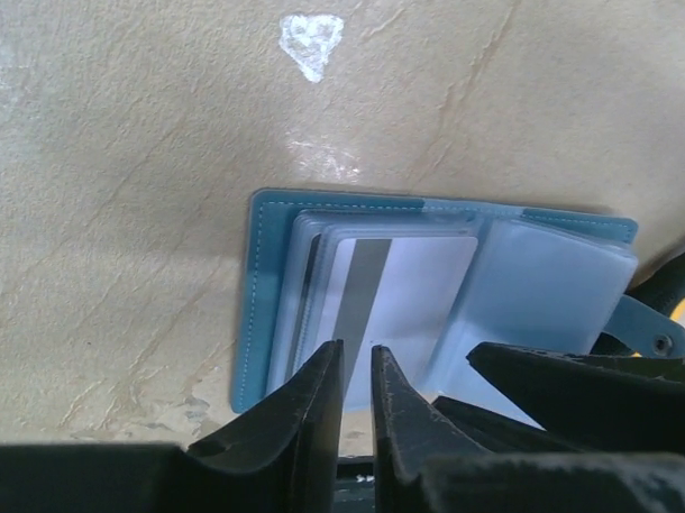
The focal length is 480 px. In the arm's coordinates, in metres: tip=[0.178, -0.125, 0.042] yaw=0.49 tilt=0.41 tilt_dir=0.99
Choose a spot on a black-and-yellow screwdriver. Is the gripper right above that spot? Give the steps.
Black-and-yellow screwdriver: pixel (667, 292)
Spot straight below the gripper: (334, 305)
Error right in the picture: about 0.167 m
Error up in the picture: about -0.039 m (measured in the arm's xy plane; from this camera angle, the point appears above the landing spot)
Picture right, in the arm's axes = (cos(yaw), sin(yaw)) = (cos(0.49), sin(0.49)) = (0.882, 0.471)
Picture up, in the arm's axes = (-sin(yaw), cos(yaw)) = (-0.471, 0.882)
Move = error right * picture right + error up * picture up = 0.167 * (0.882, 0.471) + (-0.039) * (-0.471, 0.882) = (0.166, 0.044) m
New position = tip + move = (0.178, -0.125) + (0.166, 0.044) = (0.344, -0.081) m
Length of the move = sqrt(0.166^2 + 0.044^2) = 0.172 m
Lined up (within 0.02 m)? 0.172 >= 0.02, so no
